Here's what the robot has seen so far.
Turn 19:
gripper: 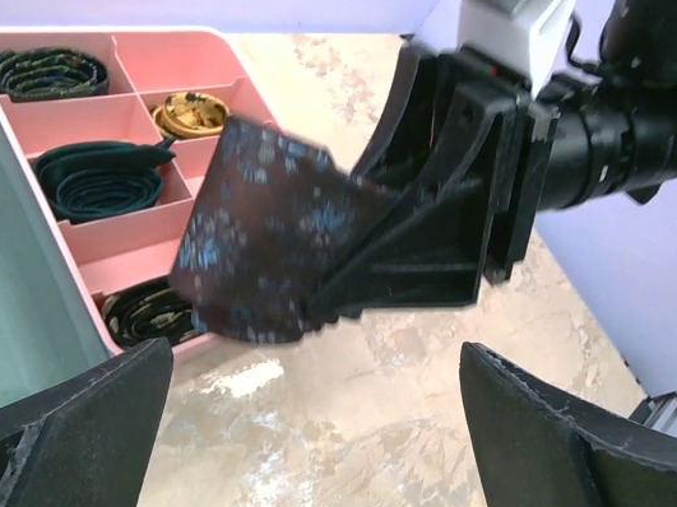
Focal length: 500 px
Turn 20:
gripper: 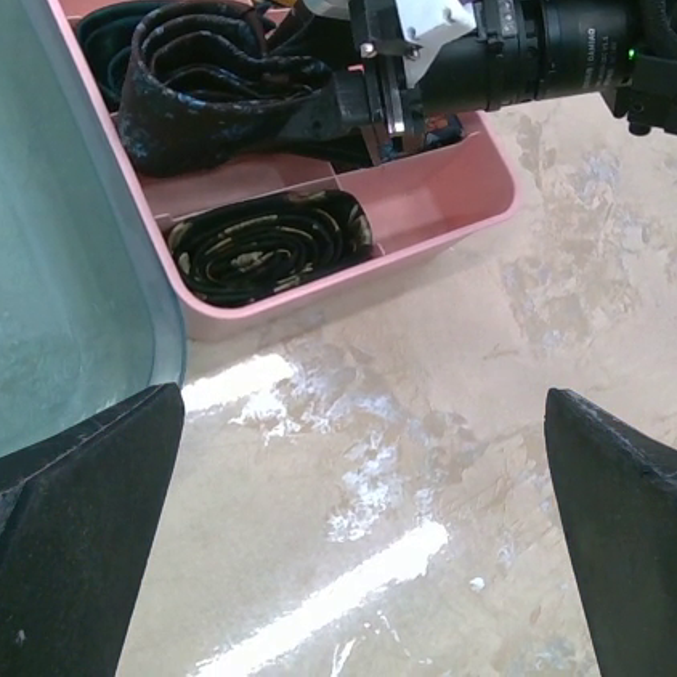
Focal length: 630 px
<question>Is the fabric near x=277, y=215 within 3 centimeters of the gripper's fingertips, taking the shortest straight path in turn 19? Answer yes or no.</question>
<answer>no</answer>
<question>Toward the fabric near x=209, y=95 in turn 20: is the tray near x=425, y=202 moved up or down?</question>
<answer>up</answer>
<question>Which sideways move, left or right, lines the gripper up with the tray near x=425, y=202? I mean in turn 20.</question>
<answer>right</answer>
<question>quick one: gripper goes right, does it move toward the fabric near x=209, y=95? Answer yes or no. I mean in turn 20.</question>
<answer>no</answer>
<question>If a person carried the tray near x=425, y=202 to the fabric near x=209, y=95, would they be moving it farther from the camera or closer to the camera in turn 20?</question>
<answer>closer</answer>
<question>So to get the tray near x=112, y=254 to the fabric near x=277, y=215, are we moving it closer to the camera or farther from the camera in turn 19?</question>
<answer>closer</answer>
